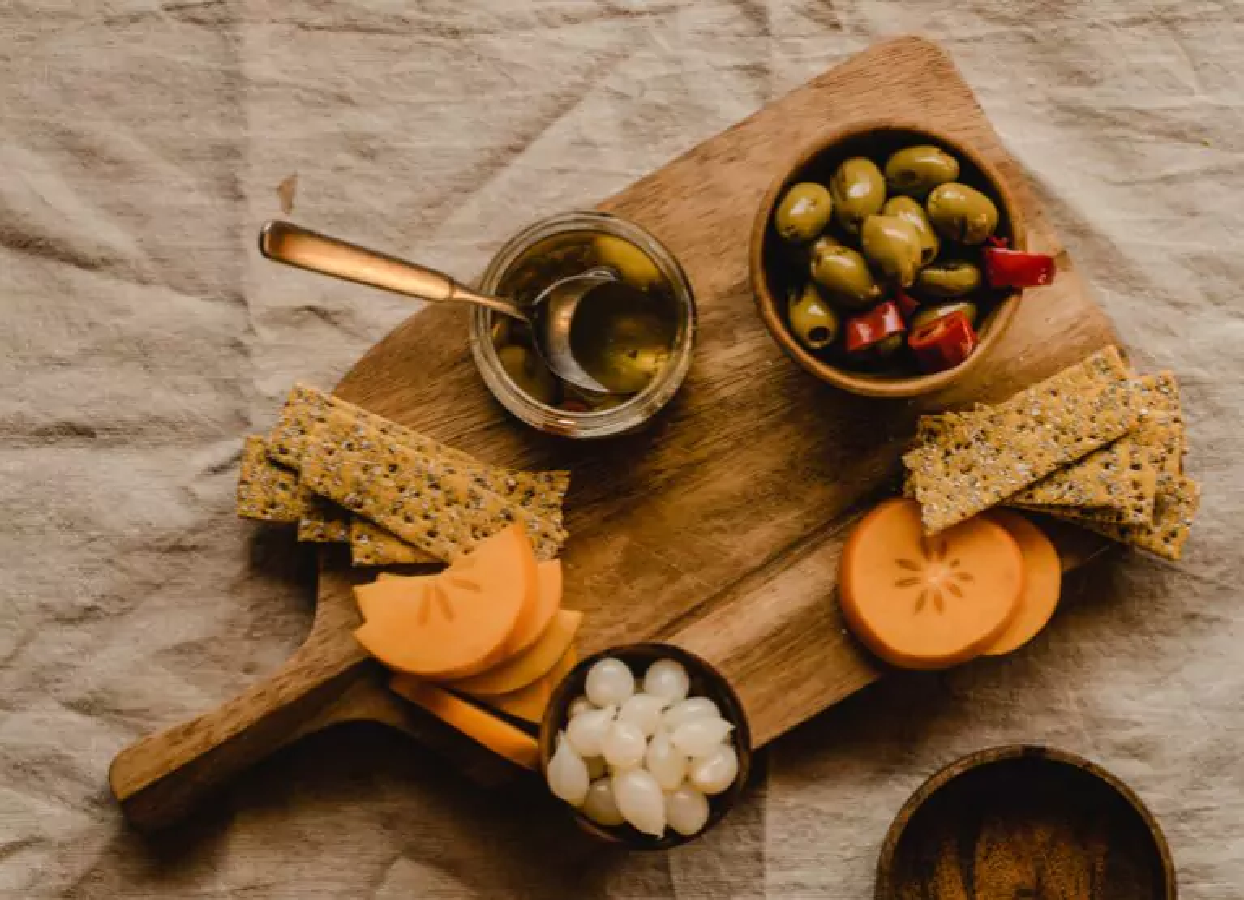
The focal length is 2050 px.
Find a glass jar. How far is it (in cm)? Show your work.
Pixel: (594, 417)
Edges: (573, 213), (594, 437)
Span in the image = sqrt((594 - 573)^2 + (437 - 213)^2) = 225 px
True span ≈ 7.7 cm
Distance = focal length * true span / span in the image = 2050 * 7.7 / 225 = 70.2 cm
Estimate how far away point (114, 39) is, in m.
0.780
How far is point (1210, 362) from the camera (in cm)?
77.3
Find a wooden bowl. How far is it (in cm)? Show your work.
Pixel: (785, 266)
Edges: (821, 377), (922, 127)
Span in the image = sqrt((922 - 821)^2 + (377 - 127)^2) = 270 px
True span ≈ 9.0 cm
Distance = focal length * true span / span in the image = 2050 * 9.0 / 270 = 68.3 cm
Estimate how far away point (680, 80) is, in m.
0.779
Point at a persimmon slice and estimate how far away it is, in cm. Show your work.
Pixel: (454, 612)
Edges: (377, 657), (534, 563)
Span in the image = sqrt((534 - 377)^2 + (657 - 563)^2) = 183 px
True span ≈ 6.2 cm
Distance = focal length * true span / span in the image = 2050 * 6.2 / 183 = 69.5 cm
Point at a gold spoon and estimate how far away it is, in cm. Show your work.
Pixel: (552, 317)
Edges: (260, 235), (665, 352)
Span in the image = sqrt((665 - 260)^2 + (352 - 235)^2) = 422 px
True span ≈ 14.8 cm
Distance = focal length * true span / span in the image = 2050 * 14.8 / 422 = 71.9 cm
